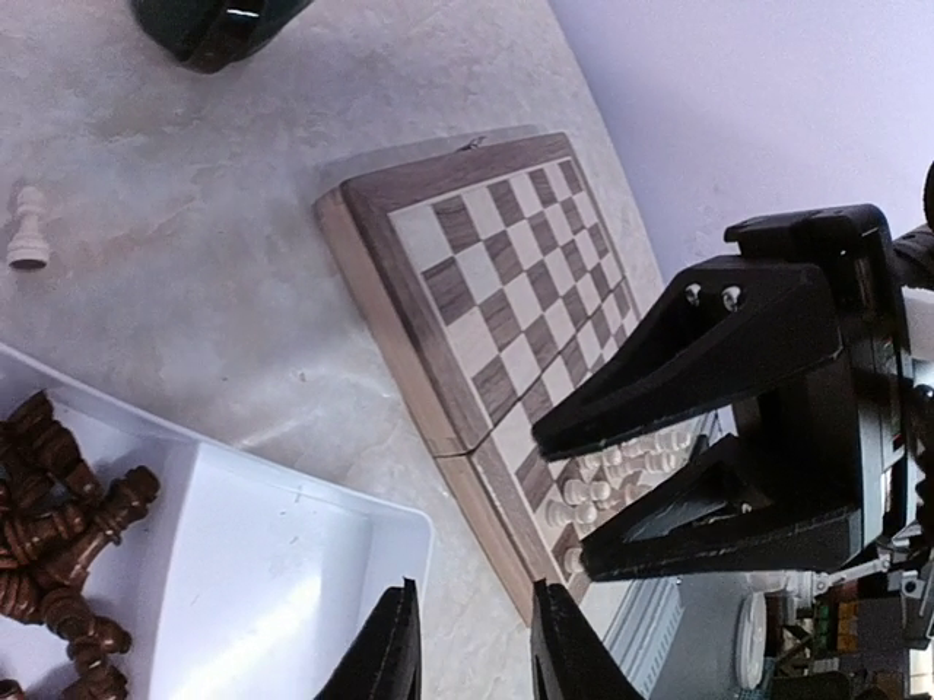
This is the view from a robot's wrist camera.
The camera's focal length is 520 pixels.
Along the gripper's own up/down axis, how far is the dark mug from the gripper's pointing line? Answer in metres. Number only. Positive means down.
-0.123

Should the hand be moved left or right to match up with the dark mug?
left

